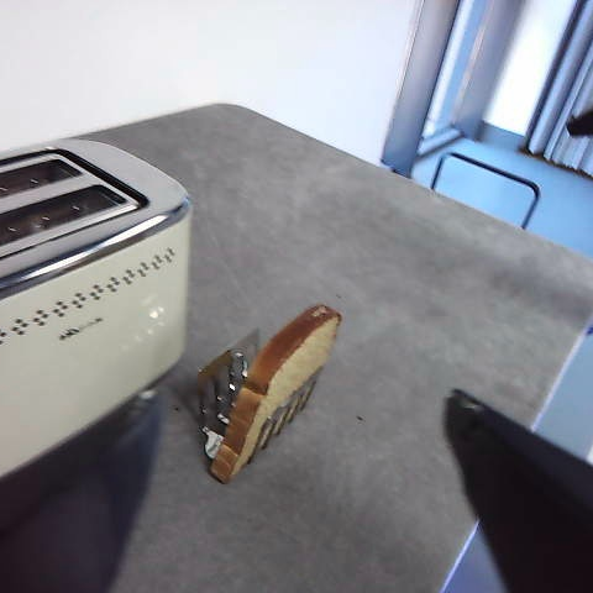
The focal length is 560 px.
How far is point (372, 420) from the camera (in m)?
0.517
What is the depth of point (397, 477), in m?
0.471
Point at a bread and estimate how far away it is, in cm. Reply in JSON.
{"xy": [278, 383], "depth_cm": 39.9}
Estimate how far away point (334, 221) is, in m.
0.804
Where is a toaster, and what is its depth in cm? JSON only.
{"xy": [45, 253], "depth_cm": 34.4}
